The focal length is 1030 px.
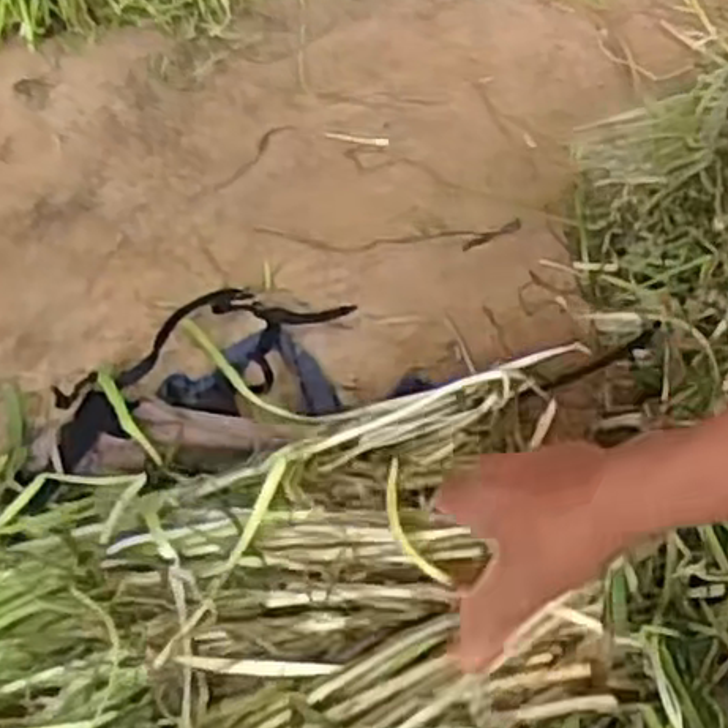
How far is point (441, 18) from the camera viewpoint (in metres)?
1.212

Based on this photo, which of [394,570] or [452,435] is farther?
[452,435]

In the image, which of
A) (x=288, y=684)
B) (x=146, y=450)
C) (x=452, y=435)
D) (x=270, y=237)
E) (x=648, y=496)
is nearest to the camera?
(x=648, y=496)

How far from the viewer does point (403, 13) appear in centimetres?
123.0

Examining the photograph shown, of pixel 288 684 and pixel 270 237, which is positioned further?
pixel 270 237

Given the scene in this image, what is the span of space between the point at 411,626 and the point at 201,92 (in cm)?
72.6

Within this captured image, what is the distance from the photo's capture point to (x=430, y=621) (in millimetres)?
591

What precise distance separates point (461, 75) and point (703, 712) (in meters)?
0.762

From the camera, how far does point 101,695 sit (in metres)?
0.595

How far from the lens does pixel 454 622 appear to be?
0.586 metres

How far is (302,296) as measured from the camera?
925 mm

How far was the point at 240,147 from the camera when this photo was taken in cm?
106.2

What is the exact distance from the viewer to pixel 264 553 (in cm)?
63.1

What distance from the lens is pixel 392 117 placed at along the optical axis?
3.521 feet

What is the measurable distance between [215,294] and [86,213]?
186 millimetres

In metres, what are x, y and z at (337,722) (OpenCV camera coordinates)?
(-0.011, 0.179, 0.555)

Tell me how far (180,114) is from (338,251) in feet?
0.929

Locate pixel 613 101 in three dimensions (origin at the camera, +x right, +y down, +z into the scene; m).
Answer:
(0.264, -0.279, 1.051)

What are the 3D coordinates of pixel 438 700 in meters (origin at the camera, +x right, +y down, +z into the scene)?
(0.041, 0.173, 0.560)

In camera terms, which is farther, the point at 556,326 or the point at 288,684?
the point at 556,326

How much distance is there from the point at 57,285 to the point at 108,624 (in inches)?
16.98

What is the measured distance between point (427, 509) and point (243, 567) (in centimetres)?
10.9

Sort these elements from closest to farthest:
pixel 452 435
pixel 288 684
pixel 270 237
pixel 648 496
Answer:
1. pixel 648 496
2. pixel 288 684
3. pixel 452 435
4. pixel 270 237
